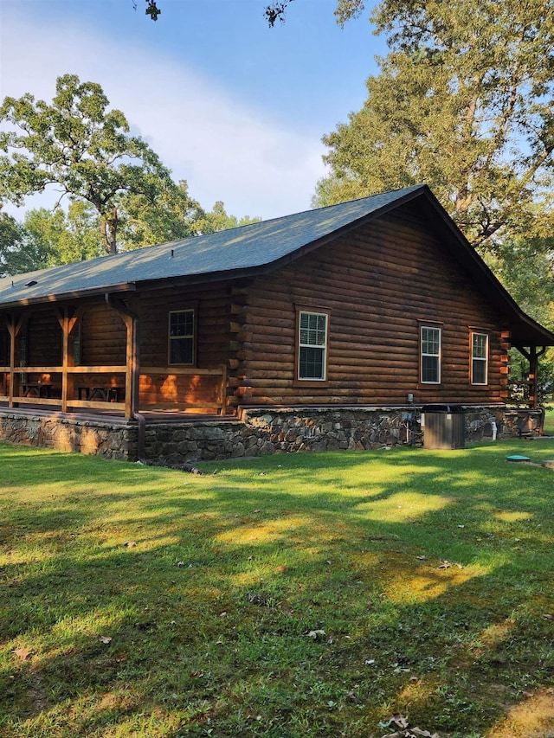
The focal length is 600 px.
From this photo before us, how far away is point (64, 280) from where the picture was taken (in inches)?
714

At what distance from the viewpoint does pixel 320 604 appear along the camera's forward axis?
4.18 m

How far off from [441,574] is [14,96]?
41560 mm

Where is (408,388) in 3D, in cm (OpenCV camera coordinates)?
(355, 54, 1638)

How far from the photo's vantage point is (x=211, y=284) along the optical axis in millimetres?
13242

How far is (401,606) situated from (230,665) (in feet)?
4.52

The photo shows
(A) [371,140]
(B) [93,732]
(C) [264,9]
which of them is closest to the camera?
(B) [93,732]

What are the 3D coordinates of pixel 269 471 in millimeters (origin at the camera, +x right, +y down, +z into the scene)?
(-125, 1753, 10297)

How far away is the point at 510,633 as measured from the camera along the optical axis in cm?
384

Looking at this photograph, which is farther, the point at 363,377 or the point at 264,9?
the point at 363,377

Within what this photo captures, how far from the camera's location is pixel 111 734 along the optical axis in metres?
2.73

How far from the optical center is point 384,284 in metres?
15.6

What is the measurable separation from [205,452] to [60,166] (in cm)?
3353

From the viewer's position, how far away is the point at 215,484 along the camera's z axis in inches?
330

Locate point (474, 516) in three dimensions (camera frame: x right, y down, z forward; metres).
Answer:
(2.32, 1.73, 7.10)

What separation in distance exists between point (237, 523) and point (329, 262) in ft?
30.2

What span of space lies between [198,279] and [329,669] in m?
8.67

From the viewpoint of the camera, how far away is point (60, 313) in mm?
12281

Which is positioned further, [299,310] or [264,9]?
[299,310]

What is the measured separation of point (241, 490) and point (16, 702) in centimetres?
503

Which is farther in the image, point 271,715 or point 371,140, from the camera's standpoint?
point 371,140

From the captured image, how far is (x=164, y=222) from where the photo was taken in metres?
44.5

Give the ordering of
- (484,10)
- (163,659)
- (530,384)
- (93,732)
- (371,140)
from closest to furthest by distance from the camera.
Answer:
(93,732) < (163,659) < (530,384) < (484,10) < (371,140)
